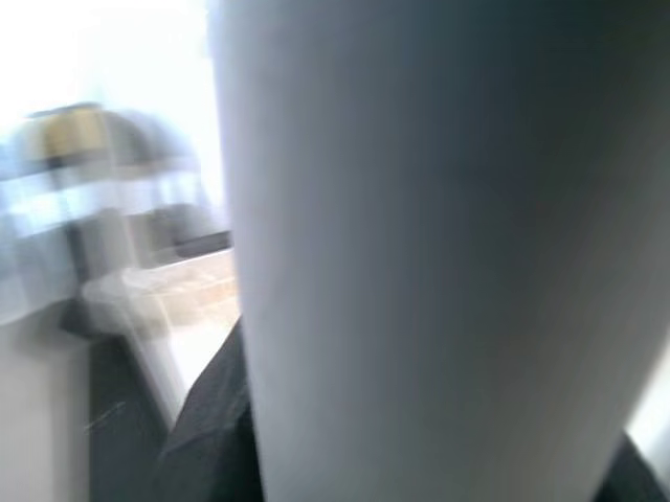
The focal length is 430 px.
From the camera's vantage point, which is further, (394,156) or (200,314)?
(200,314)

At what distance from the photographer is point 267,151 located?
0.168 ft

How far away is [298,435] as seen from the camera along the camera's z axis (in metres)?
0.064

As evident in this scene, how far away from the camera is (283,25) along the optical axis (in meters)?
0.045

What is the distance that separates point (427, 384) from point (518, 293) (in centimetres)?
1.7

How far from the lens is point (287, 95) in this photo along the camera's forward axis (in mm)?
47

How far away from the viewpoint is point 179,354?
0.290 meters

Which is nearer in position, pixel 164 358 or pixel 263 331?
pixel 263 331

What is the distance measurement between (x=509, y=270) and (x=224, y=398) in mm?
45

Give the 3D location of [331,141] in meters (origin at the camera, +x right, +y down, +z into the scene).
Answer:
(0.000, -0.011, 0.046)

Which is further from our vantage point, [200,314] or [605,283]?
[200,314]

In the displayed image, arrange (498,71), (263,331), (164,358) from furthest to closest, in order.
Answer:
(164,358) → (263,331) → (498,71)

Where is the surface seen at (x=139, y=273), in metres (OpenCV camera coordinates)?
(-0.155, 0.022, 0.334)

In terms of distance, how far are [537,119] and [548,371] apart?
0.098 feet

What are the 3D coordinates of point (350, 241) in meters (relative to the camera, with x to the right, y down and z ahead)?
(0.002, -0.001, 0.049)

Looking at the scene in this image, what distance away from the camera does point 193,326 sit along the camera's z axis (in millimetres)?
318

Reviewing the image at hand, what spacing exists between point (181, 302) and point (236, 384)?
28.7 cm

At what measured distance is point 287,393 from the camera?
2.43 inches

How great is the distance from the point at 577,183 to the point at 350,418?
0.042m

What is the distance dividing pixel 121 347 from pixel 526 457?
315mm

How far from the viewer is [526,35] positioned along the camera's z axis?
0.127 ft

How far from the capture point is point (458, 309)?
0.049 metres

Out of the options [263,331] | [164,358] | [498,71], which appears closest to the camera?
[498,71]
